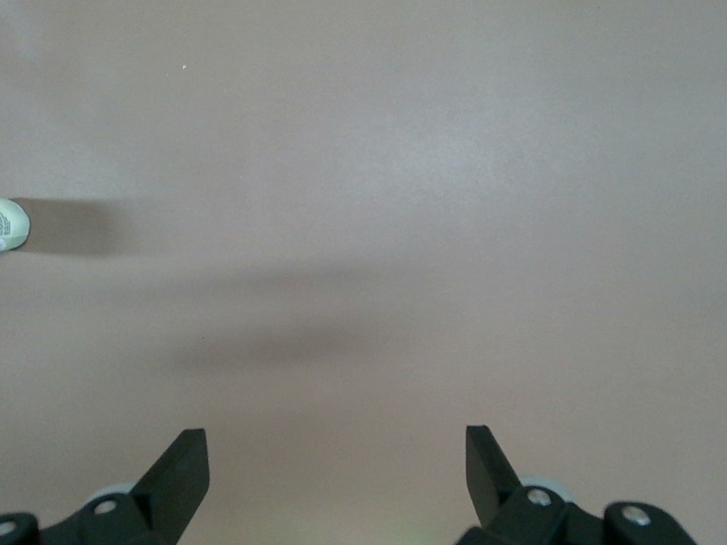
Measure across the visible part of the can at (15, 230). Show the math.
Real span ≈ 6.4 cm
Edge pixels: (15, 202), (15, 249)
Apparent span = 249 − 202 = 47 px
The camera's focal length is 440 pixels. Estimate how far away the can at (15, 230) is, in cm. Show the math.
Distance = focal length × real span ÷ apparent span = 440 × 6.4 ÷ 47 = 59.9 cm
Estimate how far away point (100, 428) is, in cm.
65.9
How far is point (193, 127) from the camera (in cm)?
58.9
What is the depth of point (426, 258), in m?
0.611
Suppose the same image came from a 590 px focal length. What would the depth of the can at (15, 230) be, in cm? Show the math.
Distance = focal length × real span ÷ apparent span = 590 × 6.4 ÷ 47 = 80.3 cm
